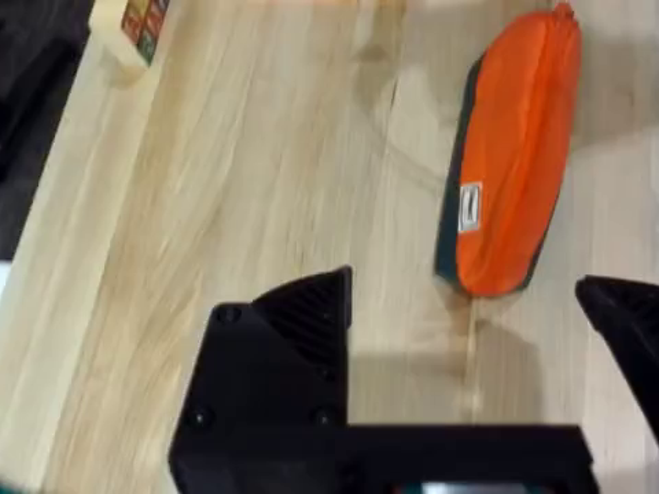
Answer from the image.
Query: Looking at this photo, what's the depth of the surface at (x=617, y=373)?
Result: I'd estimate 37.5 cm.
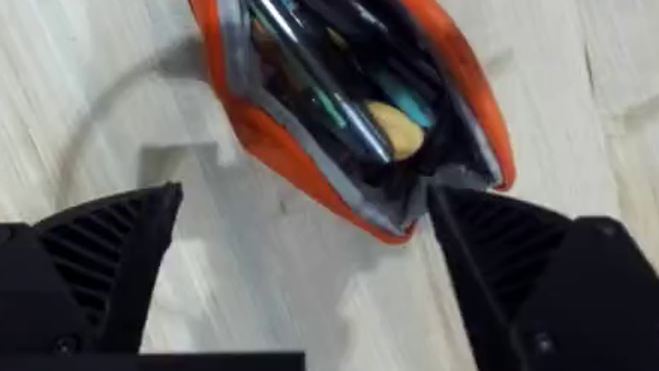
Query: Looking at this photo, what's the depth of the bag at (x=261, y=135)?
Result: I'd estimate 26.8 cm.
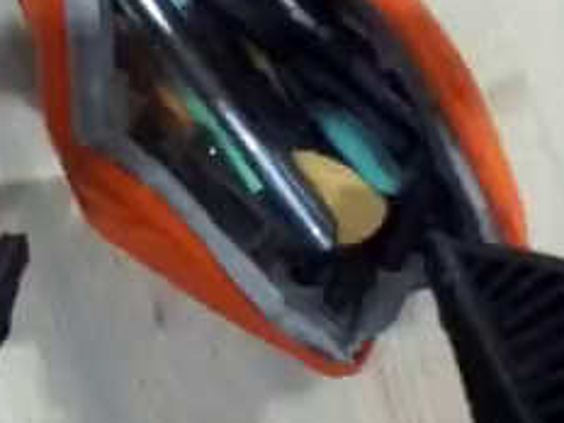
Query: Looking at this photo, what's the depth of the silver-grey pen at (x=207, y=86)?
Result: I'd estimate 29.8 cm.
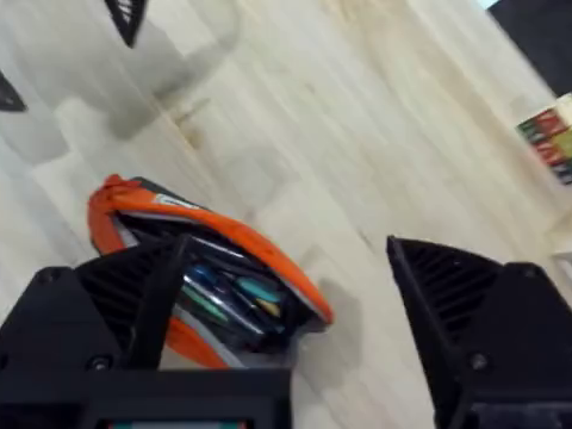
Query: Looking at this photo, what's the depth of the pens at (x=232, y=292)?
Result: I'd estimate 38.7 cm.
